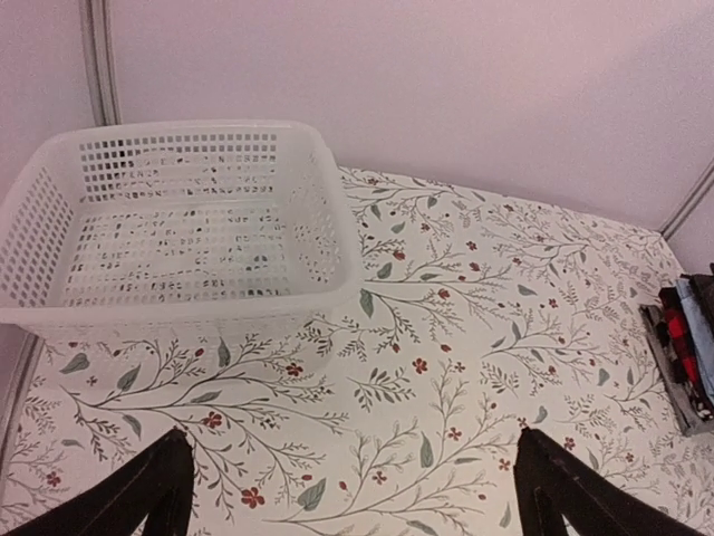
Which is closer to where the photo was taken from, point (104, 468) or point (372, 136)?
Point (104, 468).
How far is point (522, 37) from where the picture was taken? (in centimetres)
Around 43.0 cm.
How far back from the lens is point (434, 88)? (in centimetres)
Around 49.5 cm.
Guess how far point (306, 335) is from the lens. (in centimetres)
Around 37.3 cm.
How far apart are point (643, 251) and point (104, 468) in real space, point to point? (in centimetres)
Around 92.2 cm.
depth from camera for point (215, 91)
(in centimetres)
Around 47.3 cm.
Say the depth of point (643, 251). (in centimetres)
Around 63.3 cm.
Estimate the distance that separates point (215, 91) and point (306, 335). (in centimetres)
Around 35.9 cm.
